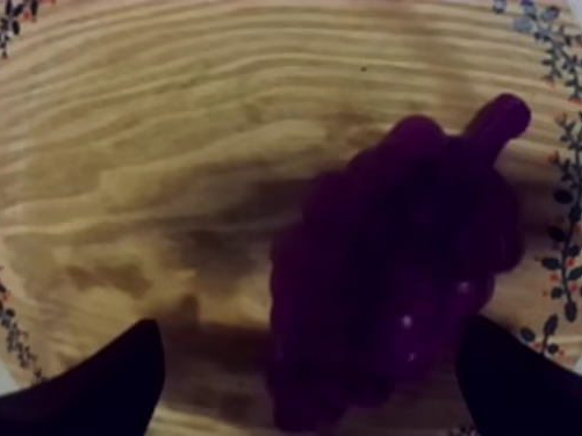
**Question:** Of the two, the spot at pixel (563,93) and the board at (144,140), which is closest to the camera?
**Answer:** the spot at pixel (563,93)

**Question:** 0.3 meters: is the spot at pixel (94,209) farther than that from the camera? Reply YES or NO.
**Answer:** NO

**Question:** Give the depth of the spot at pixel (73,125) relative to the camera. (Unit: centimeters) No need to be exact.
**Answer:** 19 centimeters

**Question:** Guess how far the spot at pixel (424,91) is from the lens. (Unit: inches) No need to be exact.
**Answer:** 6 inches

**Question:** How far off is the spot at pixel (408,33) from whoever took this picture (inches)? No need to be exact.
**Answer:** 6 inches

